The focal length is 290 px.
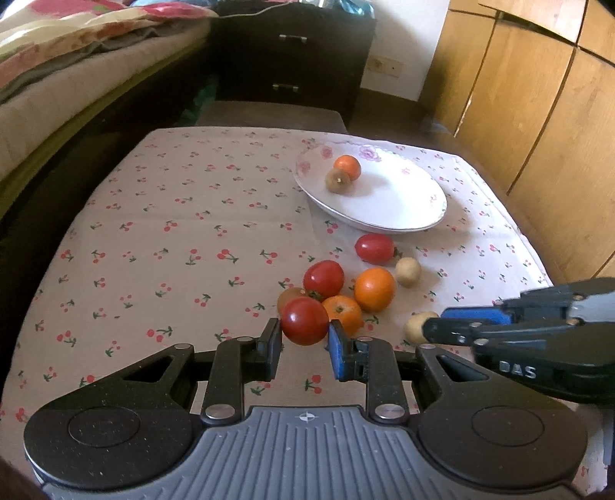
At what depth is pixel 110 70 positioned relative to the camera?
0.268m

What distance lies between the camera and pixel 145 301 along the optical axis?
0.199 metres

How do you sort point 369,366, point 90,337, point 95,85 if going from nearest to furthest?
1. point 369,366
2. point 90,337
3. point 95,85

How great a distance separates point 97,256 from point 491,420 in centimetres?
28.7

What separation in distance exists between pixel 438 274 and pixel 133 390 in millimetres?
280

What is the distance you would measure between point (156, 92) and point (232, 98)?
542 millimetres

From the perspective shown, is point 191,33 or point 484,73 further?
point 484,73

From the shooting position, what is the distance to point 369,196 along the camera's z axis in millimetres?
336

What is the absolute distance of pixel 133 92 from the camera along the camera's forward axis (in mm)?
366

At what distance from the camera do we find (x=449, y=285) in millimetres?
266

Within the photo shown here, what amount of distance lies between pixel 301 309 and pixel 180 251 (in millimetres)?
144

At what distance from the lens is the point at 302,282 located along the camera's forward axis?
22.5cm

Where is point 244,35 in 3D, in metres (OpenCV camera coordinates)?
(-0.211, -0.770, 0.750)

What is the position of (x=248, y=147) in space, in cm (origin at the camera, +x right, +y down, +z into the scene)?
(-8.3, -16.3, 39.0)

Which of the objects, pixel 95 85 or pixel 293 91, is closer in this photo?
pixel 95 85

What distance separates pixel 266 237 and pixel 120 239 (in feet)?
0.467

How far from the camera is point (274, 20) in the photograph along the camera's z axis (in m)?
0.717

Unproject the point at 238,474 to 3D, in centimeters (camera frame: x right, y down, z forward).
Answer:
(-1.3, 4.0, 4.1)

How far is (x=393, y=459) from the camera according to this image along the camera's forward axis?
45mm

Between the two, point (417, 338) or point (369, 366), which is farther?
point (417, 338)

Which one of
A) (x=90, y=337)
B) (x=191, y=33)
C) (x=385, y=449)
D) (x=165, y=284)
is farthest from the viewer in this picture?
(x=191, y=33)

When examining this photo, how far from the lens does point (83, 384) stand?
0.465 ft

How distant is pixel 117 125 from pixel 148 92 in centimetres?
14.8
